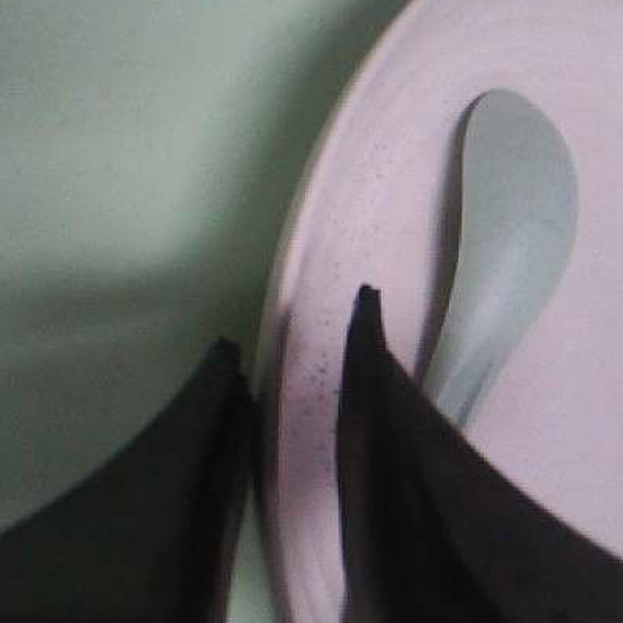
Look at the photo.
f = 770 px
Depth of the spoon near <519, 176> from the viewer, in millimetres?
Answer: 182
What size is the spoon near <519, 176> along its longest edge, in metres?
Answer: 0.072
